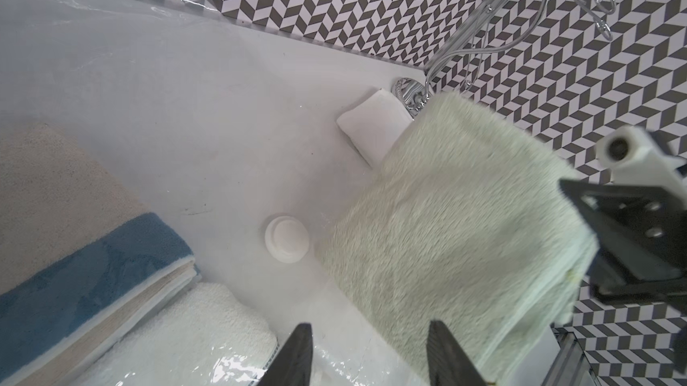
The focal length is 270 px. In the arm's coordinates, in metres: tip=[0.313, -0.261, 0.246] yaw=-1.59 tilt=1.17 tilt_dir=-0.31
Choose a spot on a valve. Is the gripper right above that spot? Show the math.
Valve: at (287, 237)
Where the gripper would land: (209, 347)
Gap right in the picture ~ 0.062 m
Gap up in the picture ~ 0.110 m
Picture right, in the arm's axes = (cos(yaw), sin(yaw)) = (cos(-1.59), sin(-1.59)) = (-0.019, -1.000)
Picture up, in the arm's axes = (-sin(yaw), cos(yaw)) = (1.000, -0.019)
Move = gap right * picture right + gap up * picture up = 0.062 * (-0.019, -1.000) + 0.110 * (1.000, -0.019) = (0.109, -0.064) m
Goal = tip + move = (0.313, -0.261) + (0.109, -0.064) = (0.422, -0.325) m
Distance to move = sqrt(0.109**2 + (-0.064)**2) = 0.126 m
Lined up (within 0.02 m)? 0.126 >= 0.02, so no
